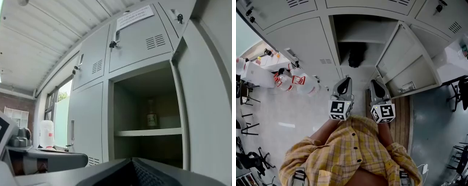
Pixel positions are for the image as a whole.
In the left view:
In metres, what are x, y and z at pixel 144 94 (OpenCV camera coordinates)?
(0.185, 0.006, 0.591)

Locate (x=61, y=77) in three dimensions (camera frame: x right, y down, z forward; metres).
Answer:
(-1.517, -0.472, 2.501)

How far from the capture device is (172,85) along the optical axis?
435 mm

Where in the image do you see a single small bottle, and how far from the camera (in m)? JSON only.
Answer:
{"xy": [152, 115], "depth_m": 0.533}

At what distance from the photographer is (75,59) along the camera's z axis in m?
1.92

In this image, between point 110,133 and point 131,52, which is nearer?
point 110,133

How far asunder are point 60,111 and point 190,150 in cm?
284.5

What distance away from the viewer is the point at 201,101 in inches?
5.01

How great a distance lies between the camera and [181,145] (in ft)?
1.36

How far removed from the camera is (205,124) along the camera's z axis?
0.358ft

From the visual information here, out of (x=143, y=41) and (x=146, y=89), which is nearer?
(x=143, y=41)

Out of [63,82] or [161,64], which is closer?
[161,64]

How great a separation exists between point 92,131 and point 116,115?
115 millimetres

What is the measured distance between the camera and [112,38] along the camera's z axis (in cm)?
47.3

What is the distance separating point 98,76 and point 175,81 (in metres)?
0.32

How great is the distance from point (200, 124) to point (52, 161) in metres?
0.26

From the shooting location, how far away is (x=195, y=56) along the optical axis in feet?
0.43

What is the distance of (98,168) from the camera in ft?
0.22
